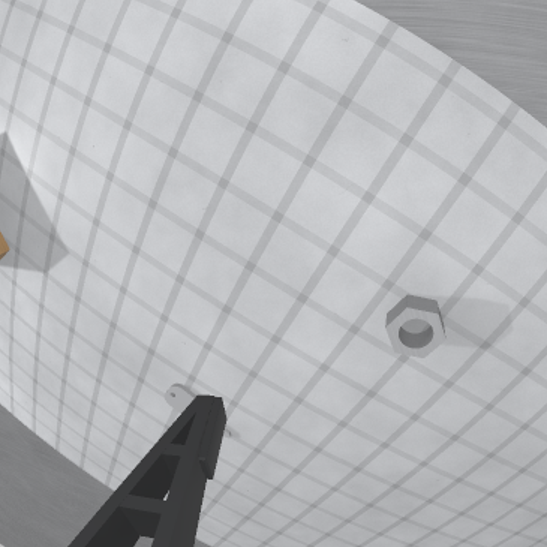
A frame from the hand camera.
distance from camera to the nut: 20cm.
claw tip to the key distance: 20cm.
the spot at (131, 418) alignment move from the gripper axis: 17cm left and 15cm down.
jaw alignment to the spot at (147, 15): 11cm left and 11cm up.
